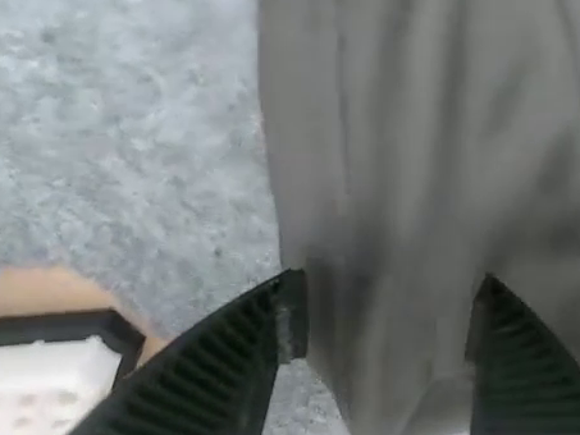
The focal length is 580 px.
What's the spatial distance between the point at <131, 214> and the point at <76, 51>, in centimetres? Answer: Straight line: 3.9 cm.
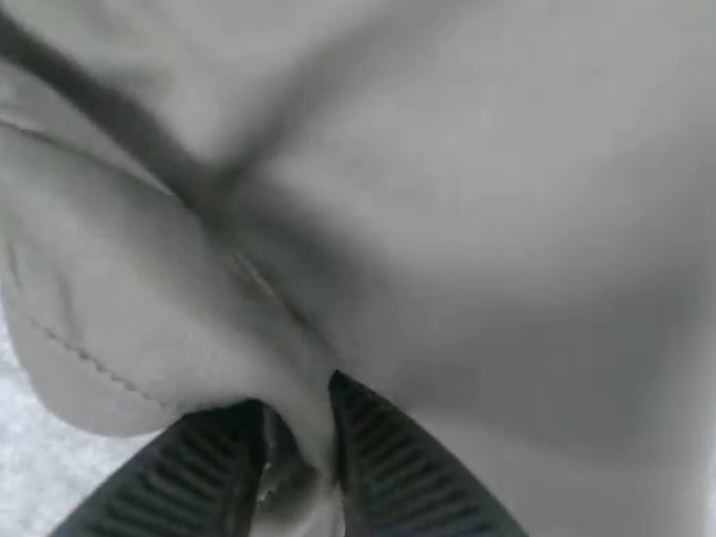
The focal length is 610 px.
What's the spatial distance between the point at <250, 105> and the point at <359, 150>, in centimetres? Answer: Straight line: 2.1 cm.
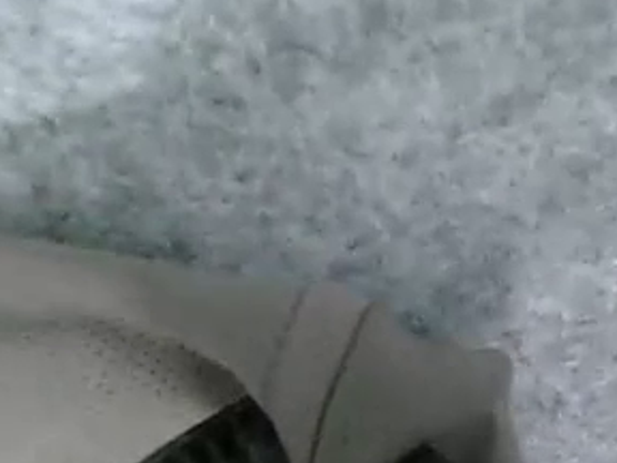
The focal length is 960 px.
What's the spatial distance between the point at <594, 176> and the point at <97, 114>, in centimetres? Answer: Straight line: 6.8 cm.
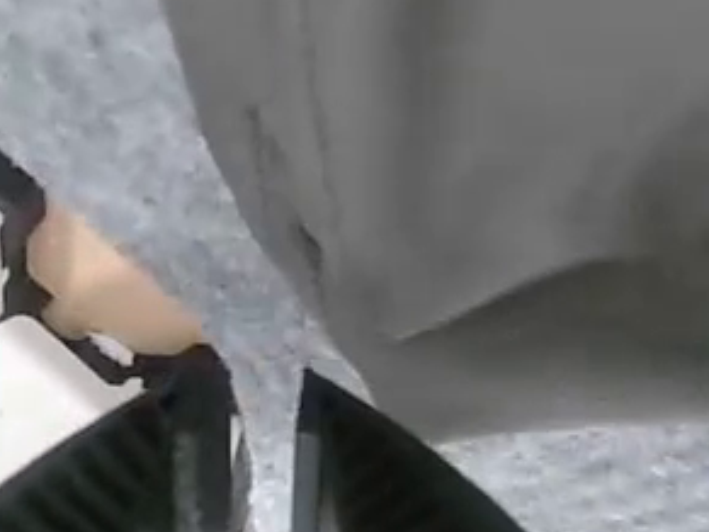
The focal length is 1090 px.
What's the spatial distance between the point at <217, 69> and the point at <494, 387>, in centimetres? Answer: Straight line: 6.2 cm.
